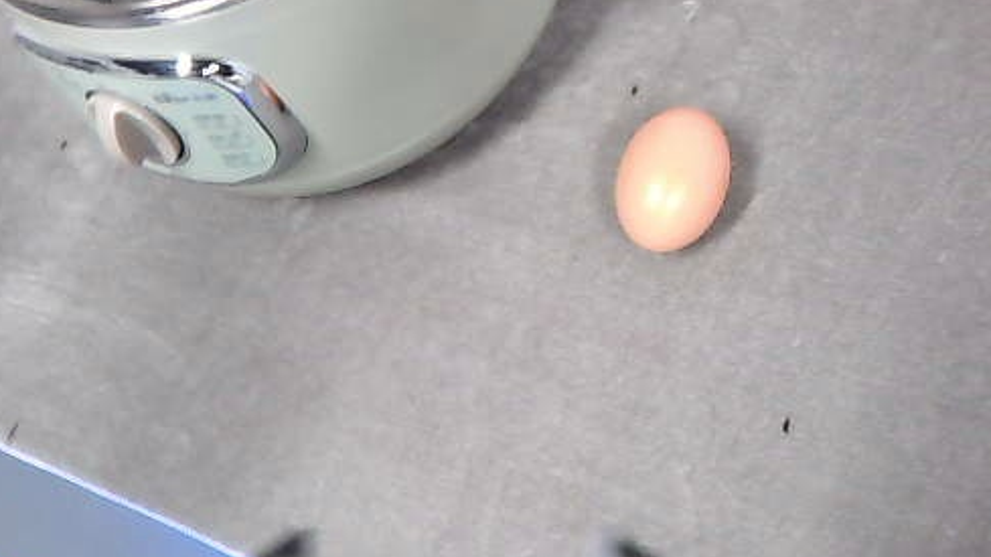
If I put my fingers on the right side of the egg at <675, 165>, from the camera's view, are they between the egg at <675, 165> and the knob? No.
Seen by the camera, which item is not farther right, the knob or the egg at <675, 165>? The knob.
